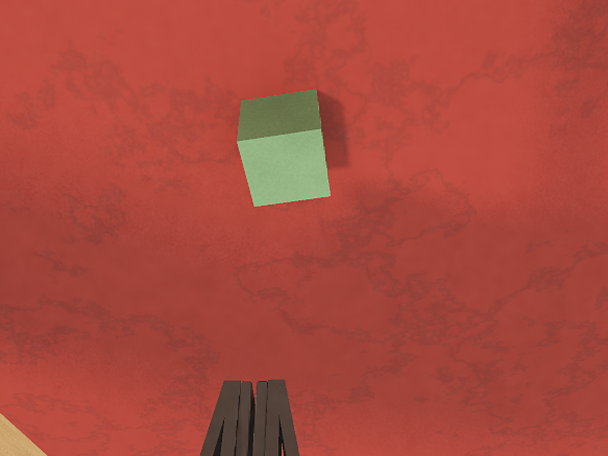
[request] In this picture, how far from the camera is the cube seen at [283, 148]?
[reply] 15.3 cm
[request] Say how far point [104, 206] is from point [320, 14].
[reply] 10.4 cm
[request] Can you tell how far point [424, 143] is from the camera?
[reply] 18.2 cm
